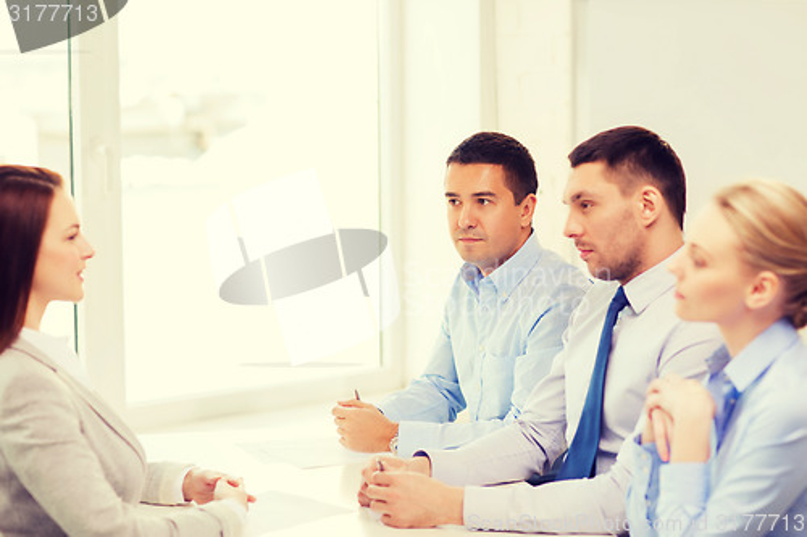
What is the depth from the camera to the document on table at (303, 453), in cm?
276.0
